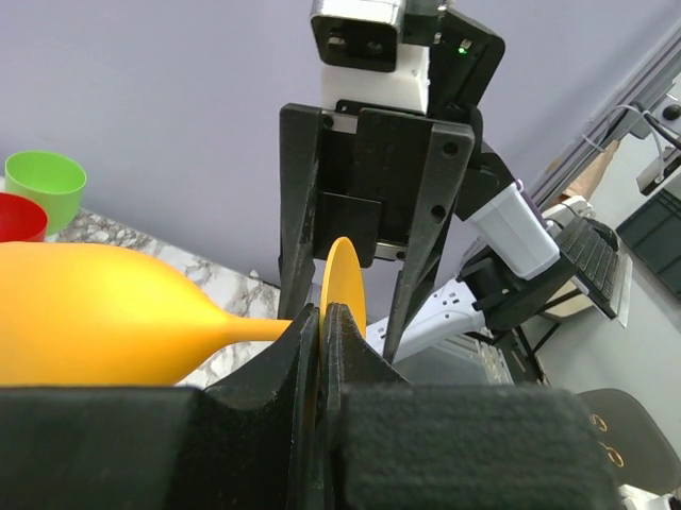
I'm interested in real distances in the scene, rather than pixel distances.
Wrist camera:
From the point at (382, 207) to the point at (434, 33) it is 93 millimetres.
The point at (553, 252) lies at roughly 461 millimetres from the camera.
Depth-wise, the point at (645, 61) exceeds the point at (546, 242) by 160 millimetres.
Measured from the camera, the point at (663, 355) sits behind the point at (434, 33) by 1849 millimetres.
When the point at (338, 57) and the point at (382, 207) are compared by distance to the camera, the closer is the point at (338, 57).
